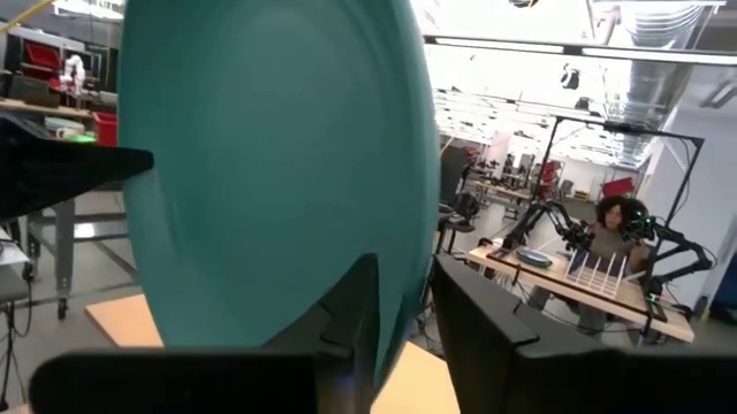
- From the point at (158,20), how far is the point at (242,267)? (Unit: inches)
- 6 inches.
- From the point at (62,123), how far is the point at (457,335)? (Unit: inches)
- 123 inches.
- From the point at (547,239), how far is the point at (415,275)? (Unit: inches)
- 126 inches.
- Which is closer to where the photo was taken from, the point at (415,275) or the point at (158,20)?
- The point at (415,275).
